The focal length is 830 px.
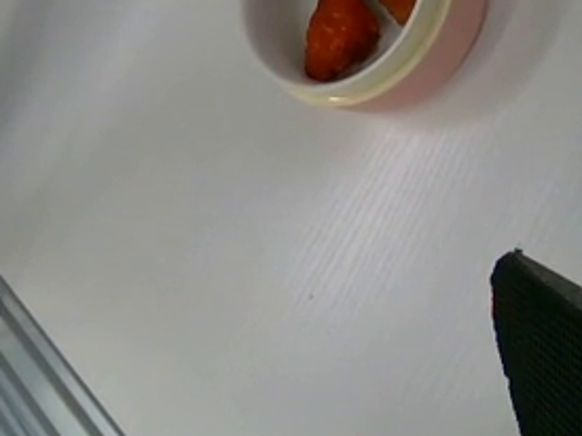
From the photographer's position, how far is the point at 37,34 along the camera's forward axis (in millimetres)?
613

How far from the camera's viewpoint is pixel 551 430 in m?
0.125

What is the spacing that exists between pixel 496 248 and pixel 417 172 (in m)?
0.054

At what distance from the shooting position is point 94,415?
54.9cm

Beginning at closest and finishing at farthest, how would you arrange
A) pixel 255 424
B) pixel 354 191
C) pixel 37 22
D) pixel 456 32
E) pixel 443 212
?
pixel 456 32
pixel 443 212
pixel 354 191
pixel 255 424
pixel 37 22

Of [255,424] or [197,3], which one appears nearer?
[255,424]

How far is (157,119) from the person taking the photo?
20.67 inches

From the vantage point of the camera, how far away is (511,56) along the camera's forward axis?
382 millimetres

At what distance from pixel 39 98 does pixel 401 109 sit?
31.1 centimetres

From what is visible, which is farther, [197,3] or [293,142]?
[197,3]

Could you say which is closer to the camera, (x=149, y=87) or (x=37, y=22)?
(x=149, y=87)

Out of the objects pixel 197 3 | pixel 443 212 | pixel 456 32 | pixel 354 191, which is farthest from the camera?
pixel 197 3

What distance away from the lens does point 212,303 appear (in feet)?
1.605

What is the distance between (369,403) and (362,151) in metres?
0.126

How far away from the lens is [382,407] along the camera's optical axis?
41.7cm

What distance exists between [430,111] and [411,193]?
0.136 feet

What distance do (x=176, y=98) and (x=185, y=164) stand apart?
0.043 meters

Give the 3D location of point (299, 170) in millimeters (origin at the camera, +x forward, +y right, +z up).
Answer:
(455, 4, 27)

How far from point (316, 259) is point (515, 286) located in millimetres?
306

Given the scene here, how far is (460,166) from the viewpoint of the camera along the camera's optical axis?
39.6 cm

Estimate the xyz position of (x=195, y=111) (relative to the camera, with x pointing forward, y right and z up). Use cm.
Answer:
(50.5, -5.9, 6.6)

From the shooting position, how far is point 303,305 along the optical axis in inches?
17.67

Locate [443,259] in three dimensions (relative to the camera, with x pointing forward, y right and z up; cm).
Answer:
(40.0, 7.2, -1.9)
